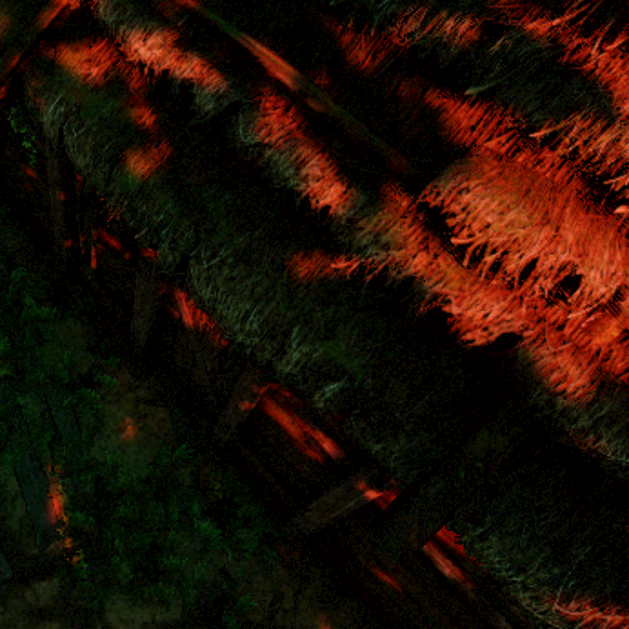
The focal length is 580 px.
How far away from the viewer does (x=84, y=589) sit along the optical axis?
578cm

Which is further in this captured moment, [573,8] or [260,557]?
[260,557]

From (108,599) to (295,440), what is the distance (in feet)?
7.85

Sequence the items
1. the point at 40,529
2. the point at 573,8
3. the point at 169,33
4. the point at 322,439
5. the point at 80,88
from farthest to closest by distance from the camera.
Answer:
the point at 40,529, the point at 322,439, the point at 80,88, the point at 169,33, the point at 573,8

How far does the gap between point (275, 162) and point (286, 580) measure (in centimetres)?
460

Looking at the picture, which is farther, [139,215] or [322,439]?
[322,439]

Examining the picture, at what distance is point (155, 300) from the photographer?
18.8 feet

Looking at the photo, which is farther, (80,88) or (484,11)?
(80,88)

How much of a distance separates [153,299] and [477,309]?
341 centimetres

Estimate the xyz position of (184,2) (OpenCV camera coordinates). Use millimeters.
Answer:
(-882, -2119, 3571)

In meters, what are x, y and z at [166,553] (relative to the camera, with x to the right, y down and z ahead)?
(-1.52, 2.30, 6.12)

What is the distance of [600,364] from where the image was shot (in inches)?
128

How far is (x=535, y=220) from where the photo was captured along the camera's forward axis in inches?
123

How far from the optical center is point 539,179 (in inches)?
129

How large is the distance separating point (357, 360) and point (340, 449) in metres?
1.56

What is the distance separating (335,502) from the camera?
5.35 metres

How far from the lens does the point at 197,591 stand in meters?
6.09

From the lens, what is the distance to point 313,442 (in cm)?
521

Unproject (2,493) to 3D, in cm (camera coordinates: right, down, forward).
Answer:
(-318, 178, 590)

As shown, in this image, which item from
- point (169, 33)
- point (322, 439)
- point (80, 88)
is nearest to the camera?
point (169, 33)

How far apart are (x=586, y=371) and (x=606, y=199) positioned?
2.84 feet

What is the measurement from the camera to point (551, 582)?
3429 mm

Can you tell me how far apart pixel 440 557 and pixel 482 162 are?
9.92 ft
